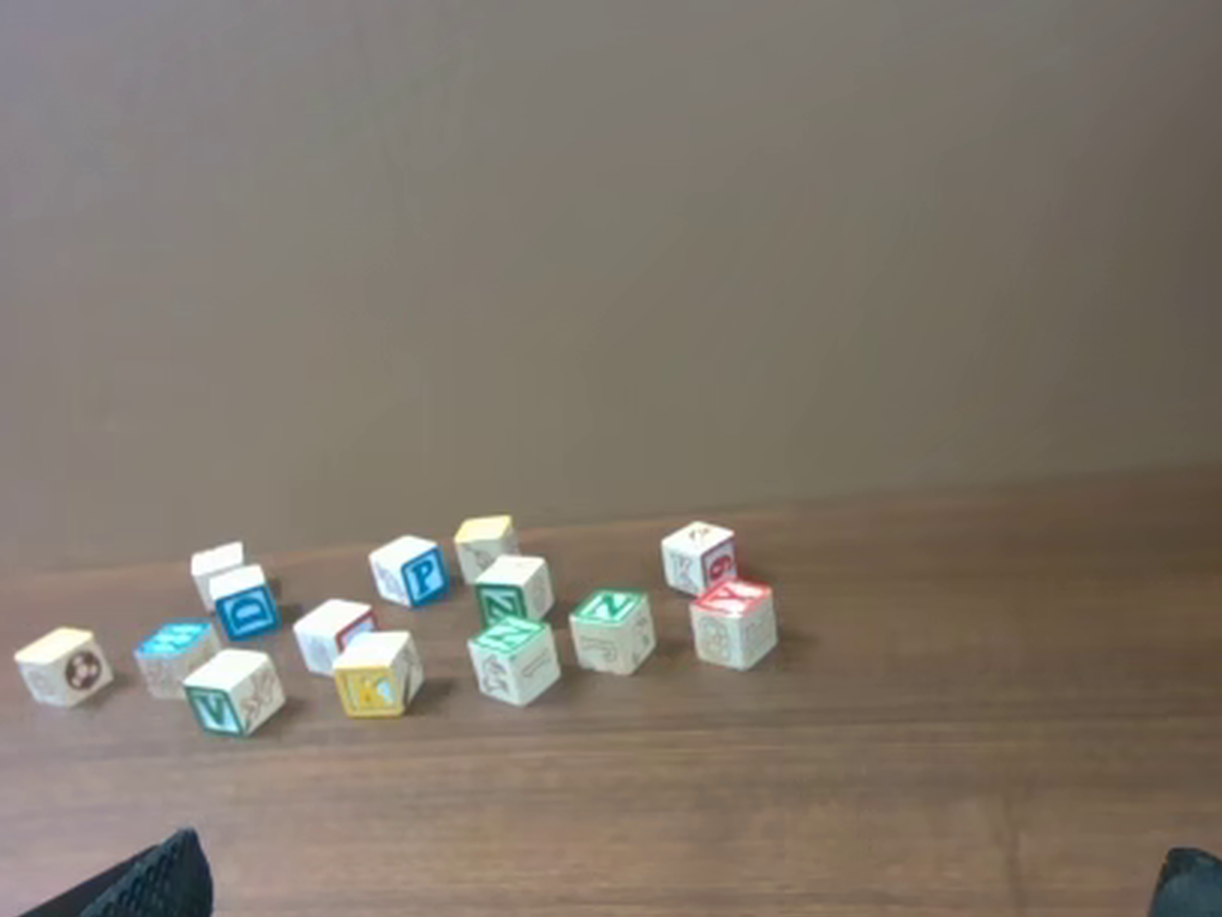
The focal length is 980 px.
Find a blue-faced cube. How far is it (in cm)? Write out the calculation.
Position in the image: (181, 645)
Opposite edges: (146, 691), (198, 621)
Size in pixels = sqrt((198 - 146)^2 + (691 - 621)^2) = 87 px
True size: about 4.6 cm
Depth = focal length * true size / size in pixels = 980 * 4.6 / 87 = 51.8 cm
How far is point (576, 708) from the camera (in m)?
0.455
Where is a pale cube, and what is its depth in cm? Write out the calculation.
Position in the image: (612, 627)
Opposite edges: (573, 632), (654, 632)
Size in pixels = 654 - 573 = 81 px
True size: about 4.0 cm
Depth = focal length * true size / size in pixels = 980 * 4.0 / 81 = 48.4 cm
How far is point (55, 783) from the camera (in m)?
0.459
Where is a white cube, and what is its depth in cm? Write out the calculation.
Position in the image: (513, 648)
Opposite edges: (474, 660), (558, 660)
Size in pixels = 558 - 474 = 84 px
True size: about 4.0 cm
Depth = focal length * true size / size in pixels = 980 * 4.0 / 84 = 46.7 cm
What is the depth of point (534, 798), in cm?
40.0
